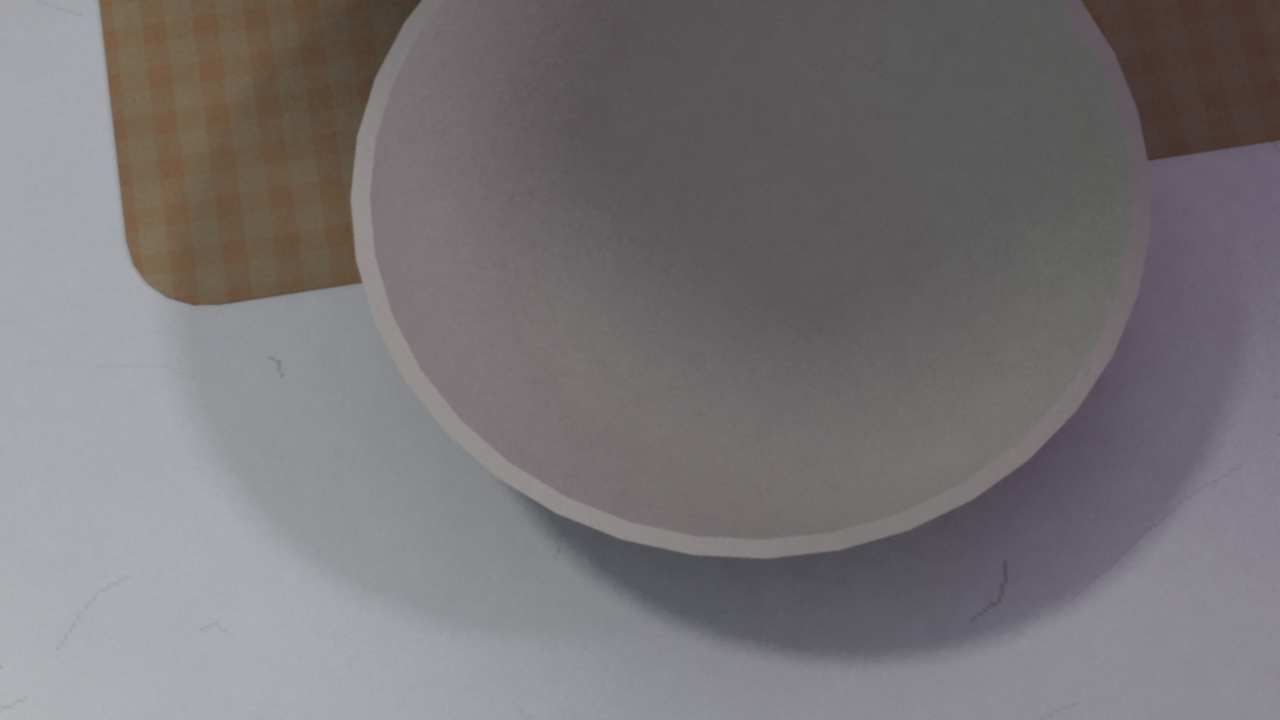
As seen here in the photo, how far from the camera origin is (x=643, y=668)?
544 millimetres

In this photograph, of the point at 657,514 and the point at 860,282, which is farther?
the point at 860,282

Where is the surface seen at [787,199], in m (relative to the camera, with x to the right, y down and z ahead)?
(0.024, -0.026, 0.573)

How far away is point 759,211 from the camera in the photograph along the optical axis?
0.572 meters

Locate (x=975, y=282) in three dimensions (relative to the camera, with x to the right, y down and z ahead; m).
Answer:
(0.054, -0.013, 0.564)

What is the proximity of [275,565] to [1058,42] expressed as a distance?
0.151m

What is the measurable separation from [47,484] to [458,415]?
75mm

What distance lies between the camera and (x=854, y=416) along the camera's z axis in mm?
557

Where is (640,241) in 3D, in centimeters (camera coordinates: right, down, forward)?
(0.0, -1.9, 57.0)

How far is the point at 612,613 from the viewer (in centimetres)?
54.8

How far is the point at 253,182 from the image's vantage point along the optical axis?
581 millimetres

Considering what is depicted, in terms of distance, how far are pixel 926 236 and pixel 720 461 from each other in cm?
5.3

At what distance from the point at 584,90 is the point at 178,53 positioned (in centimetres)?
7.1

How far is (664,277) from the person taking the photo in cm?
56.7

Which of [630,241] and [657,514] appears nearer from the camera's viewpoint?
[657,514]

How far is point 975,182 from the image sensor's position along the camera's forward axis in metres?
0.570

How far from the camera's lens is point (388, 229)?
0.546 m

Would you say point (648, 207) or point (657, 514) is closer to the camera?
point (657, 514)

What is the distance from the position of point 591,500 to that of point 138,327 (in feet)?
0.296

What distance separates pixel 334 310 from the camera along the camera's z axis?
571mm

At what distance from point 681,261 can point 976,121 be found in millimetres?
54
